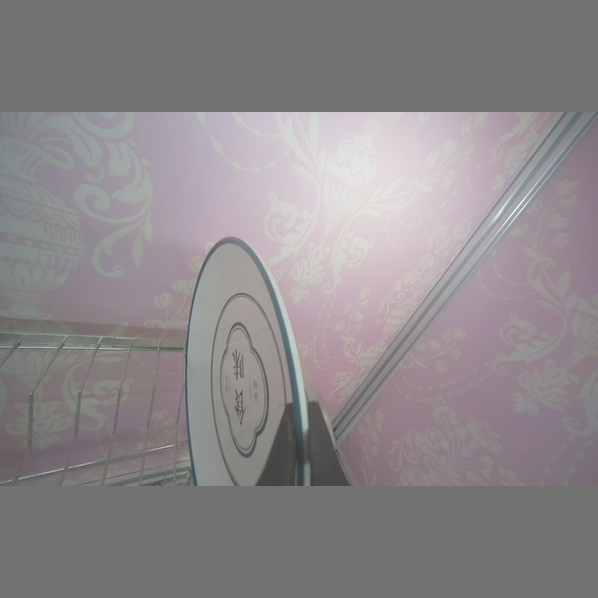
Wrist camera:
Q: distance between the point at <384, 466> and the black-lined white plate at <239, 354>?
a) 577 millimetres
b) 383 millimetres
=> a)
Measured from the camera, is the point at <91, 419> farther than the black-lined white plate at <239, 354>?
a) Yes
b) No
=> a)
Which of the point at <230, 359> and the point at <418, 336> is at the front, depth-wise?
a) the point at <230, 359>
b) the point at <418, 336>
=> a)
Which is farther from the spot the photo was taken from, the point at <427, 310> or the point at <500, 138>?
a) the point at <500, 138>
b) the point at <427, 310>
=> b)
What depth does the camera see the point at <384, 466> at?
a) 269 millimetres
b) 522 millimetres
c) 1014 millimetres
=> b)
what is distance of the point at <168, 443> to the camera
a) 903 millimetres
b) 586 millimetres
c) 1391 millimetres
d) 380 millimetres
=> d)
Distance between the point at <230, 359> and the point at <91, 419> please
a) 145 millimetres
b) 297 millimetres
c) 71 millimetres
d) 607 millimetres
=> b)
